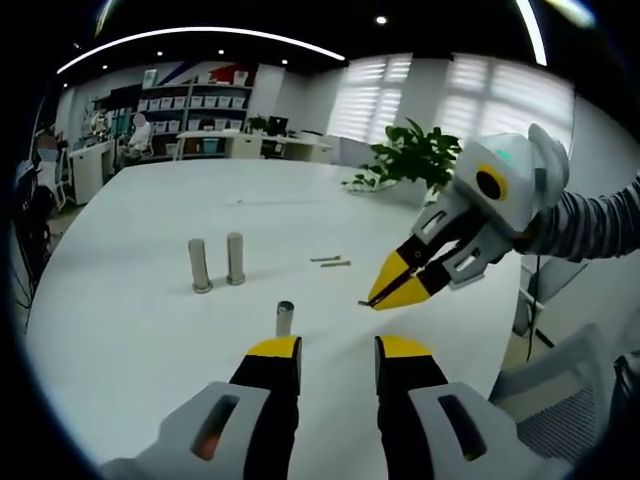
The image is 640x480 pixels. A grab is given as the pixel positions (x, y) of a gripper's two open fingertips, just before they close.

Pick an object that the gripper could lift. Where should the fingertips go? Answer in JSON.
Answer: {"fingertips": [[182, 267], [215, 261]]}

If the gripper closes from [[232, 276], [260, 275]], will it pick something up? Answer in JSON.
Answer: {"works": false, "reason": "misses"}

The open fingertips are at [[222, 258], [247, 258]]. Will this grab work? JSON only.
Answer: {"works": true}

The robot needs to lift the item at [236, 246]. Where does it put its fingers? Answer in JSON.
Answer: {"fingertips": [[219, 257], [251, 257]]}

